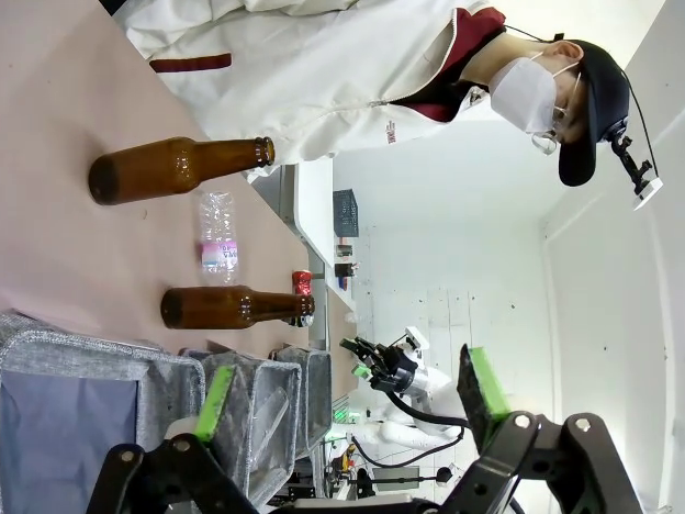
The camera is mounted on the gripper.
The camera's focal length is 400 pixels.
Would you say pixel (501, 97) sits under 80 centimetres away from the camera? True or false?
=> true
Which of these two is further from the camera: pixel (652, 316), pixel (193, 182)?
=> pixel (652, 316)
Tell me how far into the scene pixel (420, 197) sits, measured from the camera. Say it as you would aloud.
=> three hundred twenty-eight centimetres
